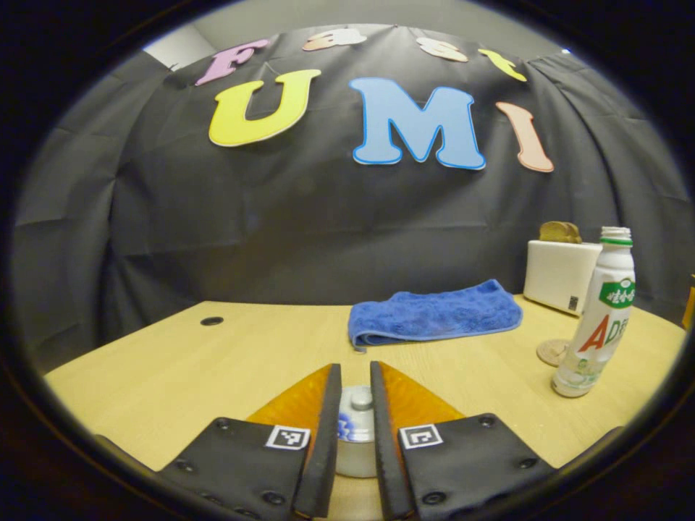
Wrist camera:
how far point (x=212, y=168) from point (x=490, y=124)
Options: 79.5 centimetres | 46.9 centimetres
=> 79.5 centimetres
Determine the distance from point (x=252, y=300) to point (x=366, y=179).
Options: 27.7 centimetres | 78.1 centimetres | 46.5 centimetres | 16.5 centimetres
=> 46.5 centimetres
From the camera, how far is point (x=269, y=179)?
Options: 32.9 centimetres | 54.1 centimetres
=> 54.1 centimetres
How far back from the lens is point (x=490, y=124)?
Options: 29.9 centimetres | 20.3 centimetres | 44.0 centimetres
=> 44.0 centimetres
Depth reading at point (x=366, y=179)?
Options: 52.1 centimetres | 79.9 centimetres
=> 52.1 centimetres
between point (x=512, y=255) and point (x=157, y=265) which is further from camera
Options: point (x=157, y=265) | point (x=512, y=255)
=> point (x=157, y=265)
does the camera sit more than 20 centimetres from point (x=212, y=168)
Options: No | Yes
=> Yes
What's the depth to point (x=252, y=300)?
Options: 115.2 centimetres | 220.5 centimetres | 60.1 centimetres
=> 60.1 centimetres
